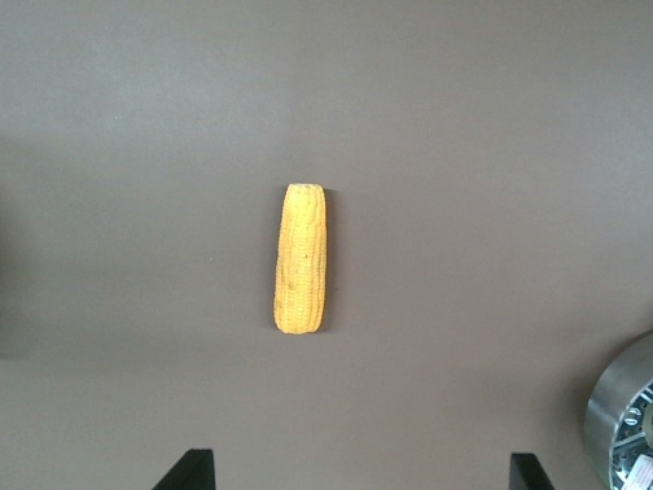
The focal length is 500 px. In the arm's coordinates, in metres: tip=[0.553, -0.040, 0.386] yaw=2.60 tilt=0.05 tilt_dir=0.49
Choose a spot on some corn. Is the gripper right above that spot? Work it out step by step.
Corn: pixel (302, 235)
Going straight down, the gripper lands at: (395, 280)
Gap right in the picture ≈ -0.090 m
Gap up in the picture ≈ 0.053 m
Picture right, in the arm's axes = (cos(yaw), sin(yaw)) = (cos(2.60), sin(2.60)) = (-0.857, 0.516)
Picture up, in the arm's axes = (-sin(yaw), cos(yaw)) = (-0.516, -0.857)
Move = gap right · picture right + gap up · picture up = -0.090 · (-0.857, 0.516) + 0.053 · (-0.516, -0.857) = (0.050, -0.092) m
Goal = tip + move = (0.553, -0.040) + (0.050, -0.092) = (0.603, -0.132) m
Distance to move = √(0.050² + (-0.092)²) = 0.105 m
Lined up (within 0.02 m)? 0.105 ≥ 0.02, so no
